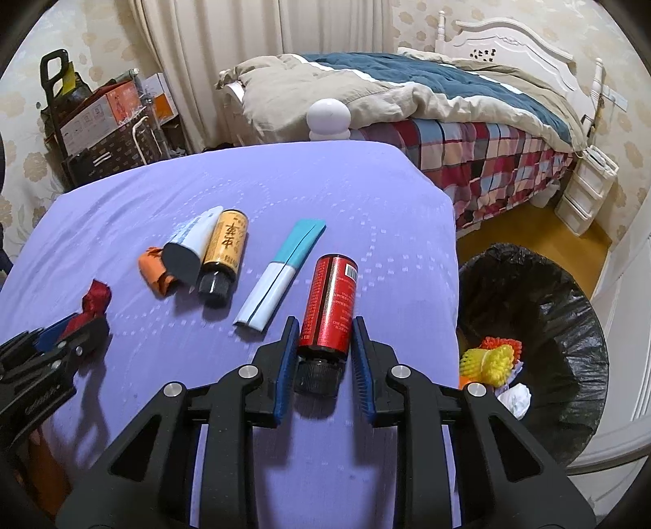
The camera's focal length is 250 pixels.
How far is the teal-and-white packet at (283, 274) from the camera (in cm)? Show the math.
Physical size ≈ 1.8 cm
Edge pixels: (267, 265), (292, 280)
Apparent size = sqrt((292 - 267)^2 + (280 - 265)^2) = 29 px
Depth = focal length * physical size / apparent size = 250 * 1.8 / 29 = 15.5 cm
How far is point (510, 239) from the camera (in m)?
1.02
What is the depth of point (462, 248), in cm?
100.0
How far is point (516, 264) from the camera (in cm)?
25.3
